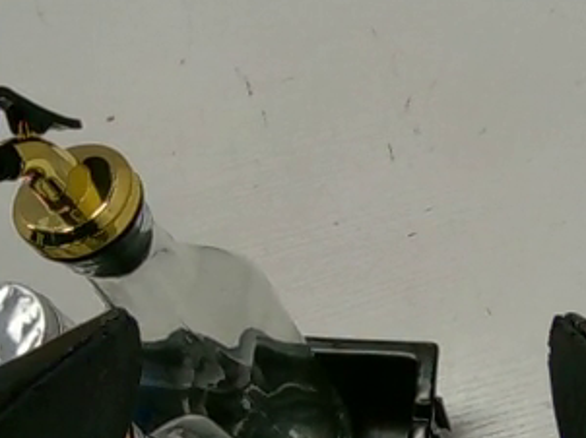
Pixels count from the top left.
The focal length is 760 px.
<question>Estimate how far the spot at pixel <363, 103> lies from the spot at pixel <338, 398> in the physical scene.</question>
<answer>24.1 centimetres.</answer>
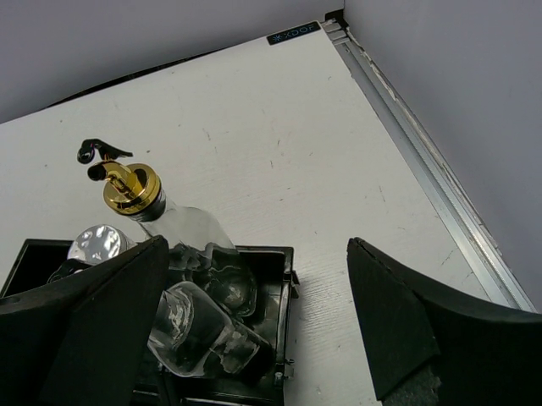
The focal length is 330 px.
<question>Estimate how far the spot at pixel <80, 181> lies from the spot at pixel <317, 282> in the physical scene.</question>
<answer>44.9 centimetres.</answer>
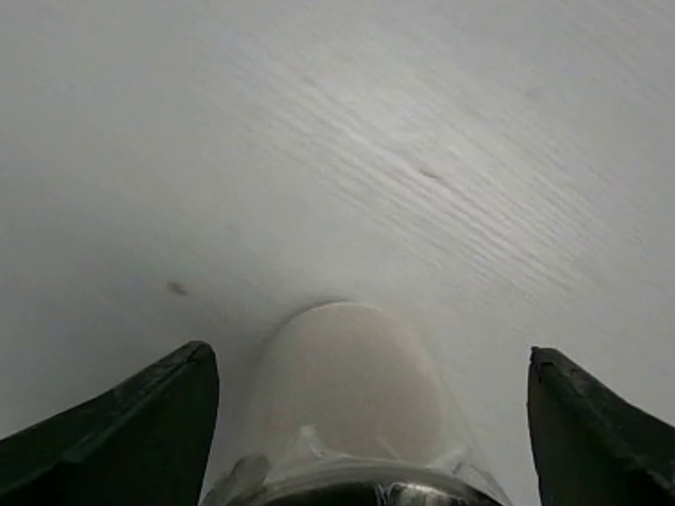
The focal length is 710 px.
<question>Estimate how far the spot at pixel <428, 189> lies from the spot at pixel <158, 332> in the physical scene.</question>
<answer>11.1 centimetres.</answer>
